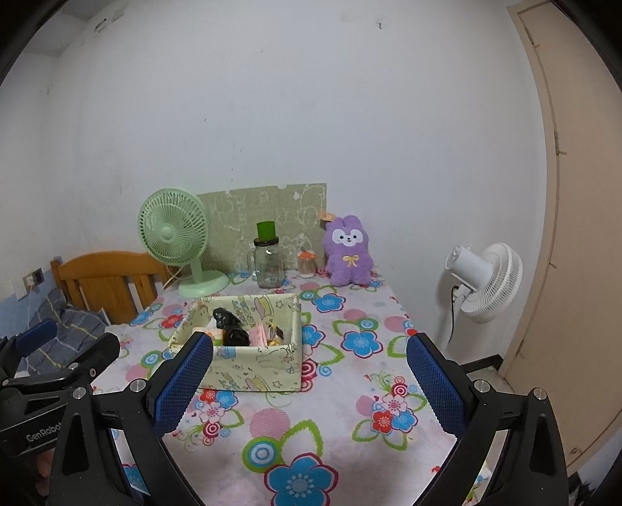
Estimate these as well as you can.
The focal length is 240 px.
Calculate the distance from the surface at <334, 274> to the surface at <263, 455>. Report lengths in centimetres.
~51.5 cm
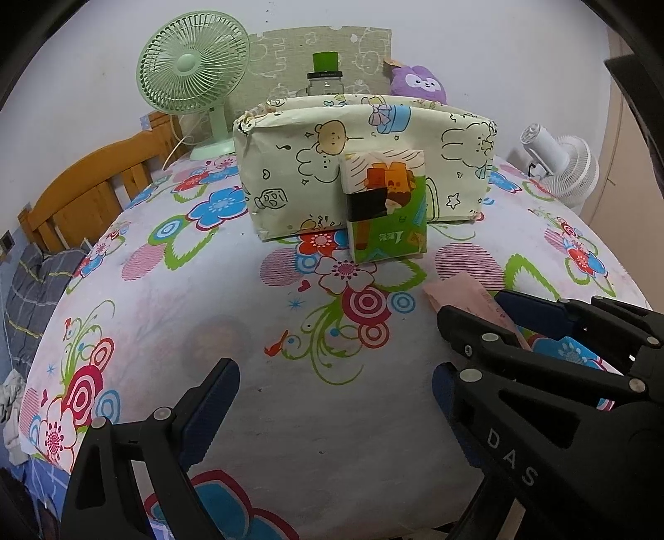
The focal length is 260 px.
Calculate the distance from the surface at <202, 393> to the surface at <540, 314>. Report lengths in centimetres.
~16.4 cm
